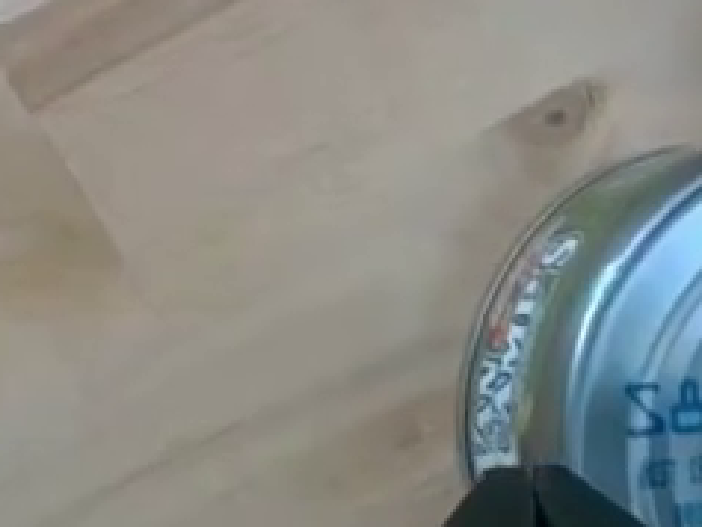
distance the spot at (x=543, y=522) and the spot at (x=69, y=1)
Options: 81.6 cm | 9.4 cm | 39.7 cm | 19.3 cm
9.4 cm
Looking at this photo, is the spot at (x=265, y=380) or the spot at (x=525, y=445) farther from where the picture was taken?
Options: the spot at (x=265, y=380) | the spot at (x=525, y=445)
the spot at (x=265, y=380)
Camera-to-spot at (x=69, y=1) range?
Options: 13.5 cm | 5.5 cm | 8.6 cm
13.5 cm
